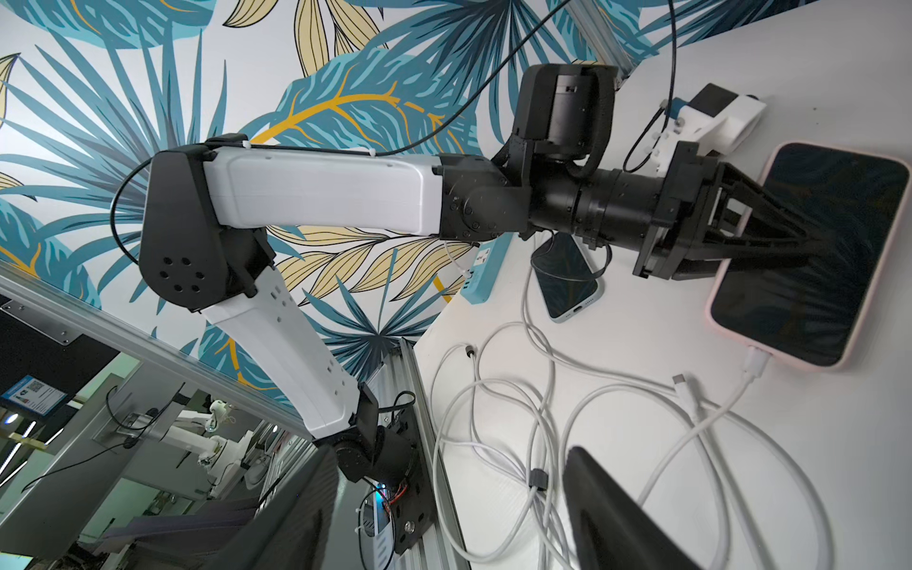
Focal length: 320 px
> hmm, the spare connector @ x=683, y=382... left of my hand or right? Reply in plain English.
Looks like right.
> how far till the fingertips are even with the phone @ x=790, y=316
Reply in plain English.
0.105 meters.
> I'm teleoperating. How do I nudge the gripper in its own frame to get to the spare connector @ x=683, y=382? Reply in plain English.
It's 0.189 meters to the right, 0.098 meters down and 0.137 meters forward.
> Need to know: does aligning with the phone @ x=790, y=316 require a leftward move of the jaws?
no
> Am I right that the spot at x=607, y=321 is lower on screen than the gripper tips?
No.
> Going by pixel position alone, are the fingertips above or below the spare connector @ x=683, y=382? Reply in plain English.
In the photo, the fingertips are below the spare connector @ x=683, y=382.
